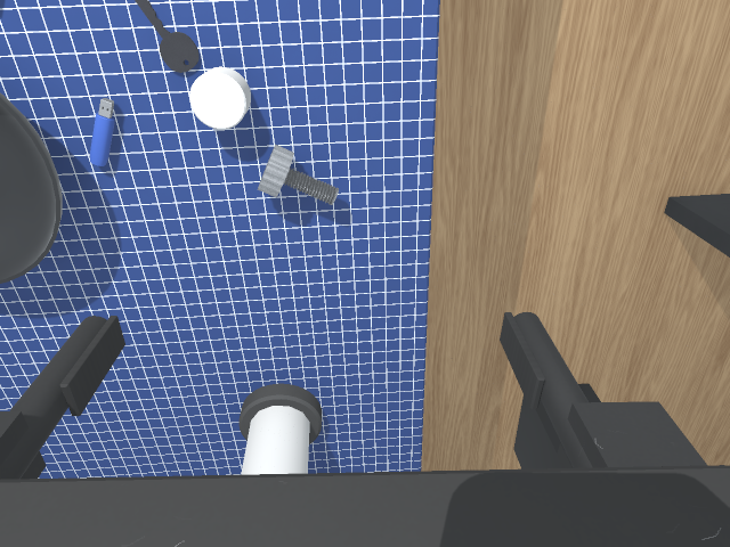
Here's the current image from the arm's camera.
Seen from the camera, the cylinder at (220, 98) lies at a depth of 348 mm.
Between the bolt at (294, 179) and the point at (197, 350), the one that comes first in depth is the bolt at (294, 179).
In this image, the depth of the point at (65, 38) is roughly 347 mm.
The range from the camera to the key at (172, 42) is 350 mm.
